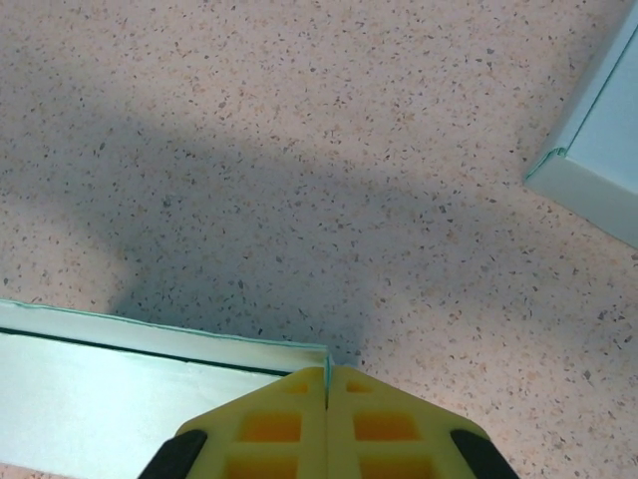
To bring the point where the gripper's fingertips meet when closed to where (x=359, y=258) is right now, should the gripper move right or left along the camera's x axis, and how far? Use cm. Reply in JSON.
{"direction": "right", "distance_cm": 2.1}

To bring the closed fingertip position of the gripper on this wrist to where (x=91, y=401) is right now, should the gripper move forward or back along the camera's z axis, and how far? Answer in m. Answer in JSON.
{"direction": "forward", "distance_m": 0.026}

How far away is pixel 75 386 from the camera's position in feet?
0.396

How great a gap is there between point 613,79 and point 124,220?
278 millimetres

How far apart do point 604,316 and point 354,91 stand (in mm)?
189

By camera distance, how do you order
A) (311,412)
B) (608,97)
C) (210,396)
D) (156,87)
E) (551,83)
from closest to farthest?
(311,412) → (210,396) → (608,97) → (551,83) → (156,87)

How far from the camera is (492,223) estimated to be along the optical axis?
0.714ft

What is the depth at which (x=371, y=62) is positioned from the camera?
0.809 ft

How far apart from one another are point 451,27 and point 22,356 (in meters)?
0.276

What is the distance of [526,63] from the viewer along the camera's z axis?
0.234m

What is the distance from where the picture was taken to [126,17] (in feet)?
0.910

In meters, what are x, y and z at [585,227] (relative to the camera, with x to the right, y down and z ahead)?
(0.145, -0.009, 0.211)

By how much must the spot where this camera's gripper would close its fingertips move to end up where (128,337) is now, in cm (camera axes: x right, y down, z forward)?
(-6.0, -0.6, 2.5)

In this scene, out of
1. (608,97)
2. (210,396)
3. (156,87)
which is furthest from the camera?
(156,87)

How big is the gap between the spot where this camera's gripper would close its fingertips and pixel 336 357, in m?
0.124

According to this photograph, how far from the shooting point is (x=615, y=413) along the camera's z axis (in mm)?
192

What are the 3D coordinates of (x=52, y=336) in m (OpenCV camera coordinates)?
(-0.087, 0.030, 0.125)

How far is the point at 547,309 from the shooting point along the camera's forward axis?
0.673 feet

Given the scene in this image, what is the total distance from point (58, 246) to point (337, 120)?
195mm

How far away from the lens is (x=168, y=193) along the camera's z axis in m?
0.245

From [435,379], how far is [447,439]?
0.156 meters

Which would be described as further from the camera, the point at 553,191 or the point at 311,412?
the point at 553,191

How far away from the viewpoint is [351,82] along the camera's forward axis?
0.245 m

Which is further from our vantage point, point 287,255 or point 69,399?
point 287,255

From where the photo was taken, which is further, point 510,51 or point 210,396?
point 510,51

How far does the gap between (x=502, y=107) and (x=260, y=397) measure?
0.738 ft

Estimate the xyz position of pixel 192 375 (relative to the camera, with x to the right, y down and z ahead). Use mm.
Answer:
(-38, 39, 116)
